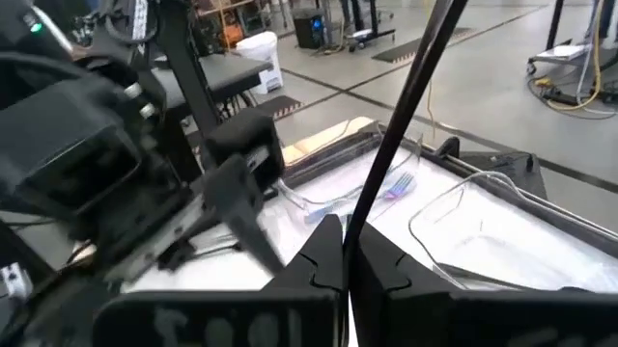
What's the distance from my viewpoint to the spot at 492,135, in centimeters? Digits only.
211.8
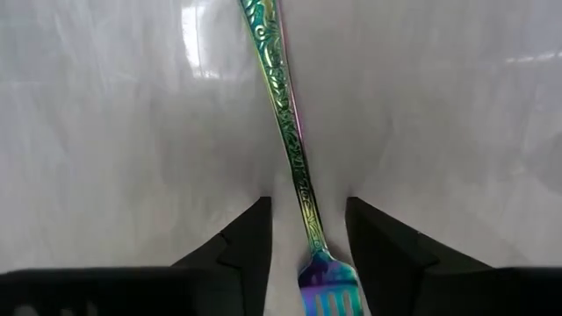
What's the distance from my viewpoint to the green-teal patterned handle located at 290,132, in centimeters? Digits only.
9.7
